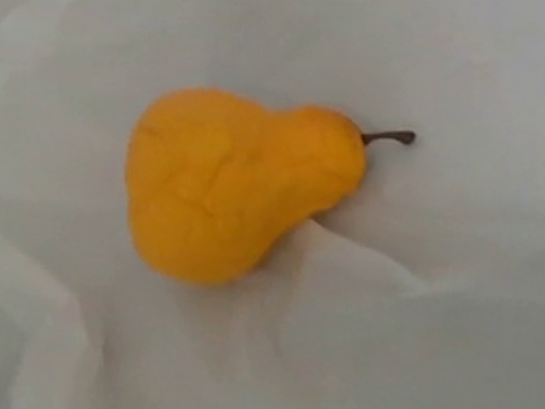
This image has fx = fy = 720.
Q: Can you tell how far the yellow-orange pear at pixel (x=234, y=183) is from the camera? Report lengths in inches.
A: around 9 inches
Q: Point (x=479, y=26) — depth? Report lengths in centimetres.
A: around 27 centimetres
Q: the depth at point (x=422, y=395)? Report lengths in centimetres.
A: around 21 centimetres
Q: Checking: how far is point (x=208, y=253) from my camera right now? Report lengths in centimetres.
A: around 24 centimetres
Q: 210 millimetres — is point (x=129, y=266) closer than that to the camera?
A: no
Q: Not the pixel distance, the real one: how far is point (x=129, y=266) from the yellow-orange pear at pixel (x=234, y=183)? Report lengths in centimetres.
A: around 9 centimetres
